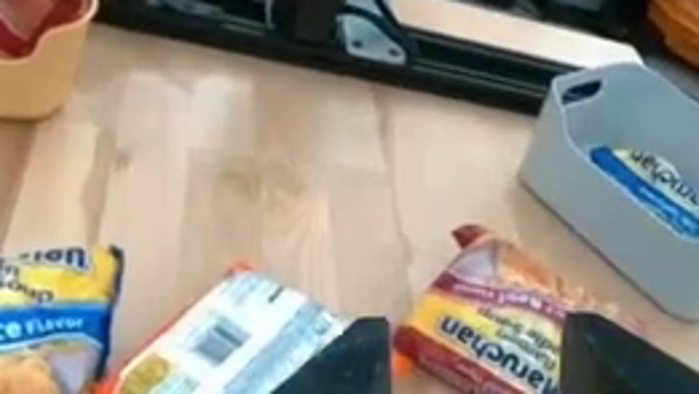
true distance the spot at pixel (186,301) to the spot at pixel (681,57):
283 centimeters
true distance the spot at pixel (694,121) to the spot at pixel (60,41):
47 centimeters
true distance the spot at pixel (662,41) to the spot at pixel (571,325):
313 centimeters
